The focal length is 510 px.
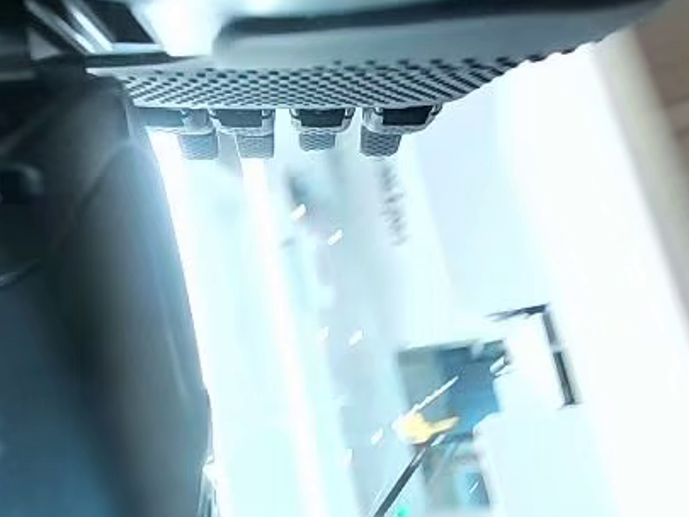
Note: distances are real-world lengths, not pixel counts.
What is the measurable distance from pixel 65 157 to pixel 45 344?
1.9cm

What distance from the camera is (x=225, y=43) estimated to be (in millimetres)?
63

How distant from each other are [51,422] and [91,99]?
0.035 metres

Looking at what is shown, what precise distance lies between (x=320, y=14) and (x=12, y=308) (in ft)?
0.150

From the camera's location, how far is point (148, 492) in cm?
6.3

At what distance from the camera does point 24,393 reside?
5.0 centimetres

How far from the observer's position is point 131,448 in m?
0.060

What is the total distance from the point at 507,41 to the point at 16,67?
5.8 centimetres

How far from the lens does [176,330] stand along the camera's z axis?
69mm

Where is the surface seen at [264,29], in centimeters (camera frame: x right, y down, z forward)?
(-1.0, -2.7, 6.1)

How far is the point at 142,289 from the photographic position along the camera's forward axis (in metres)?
0.061

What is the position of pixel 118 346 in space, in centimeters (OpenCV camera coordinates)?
(-2.6, 1.0, 5.7)

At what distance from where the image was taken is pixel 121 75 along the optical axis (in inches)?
2.68

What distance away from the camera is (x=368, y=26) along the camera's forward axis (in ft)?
0.207

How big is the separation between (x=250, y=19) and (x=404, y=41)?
0.020 metres

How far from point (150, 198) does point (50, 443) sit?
0.030 m

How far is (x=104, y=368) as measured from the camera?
55 mm

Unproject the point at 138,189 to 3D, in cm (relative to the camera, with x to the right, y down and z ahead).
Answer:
(-2.5, -0.8, 6.1)
